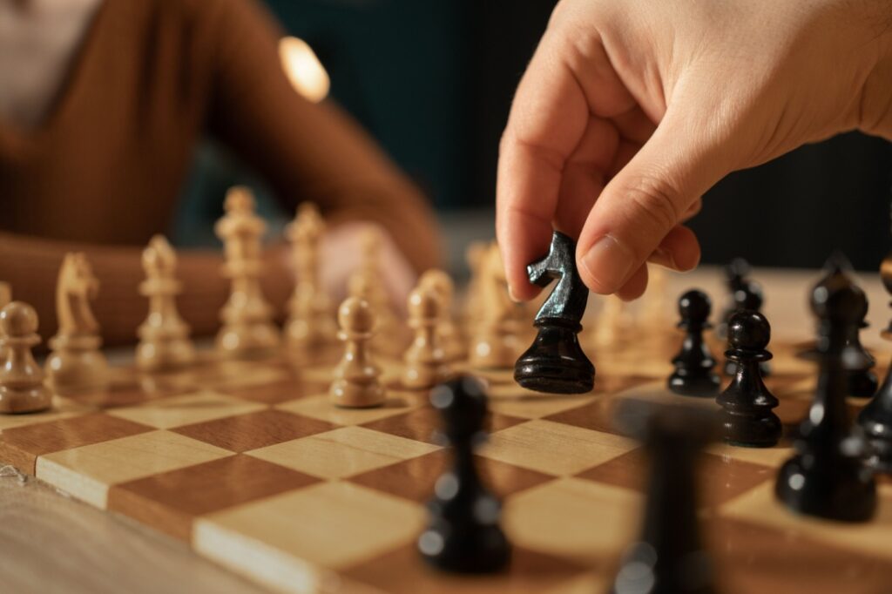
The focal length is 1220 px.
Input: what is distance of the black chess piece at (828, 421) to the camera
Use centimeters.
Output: 33.5 cm
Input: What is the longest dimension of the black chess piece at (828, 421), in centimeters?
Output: 6.8 cm
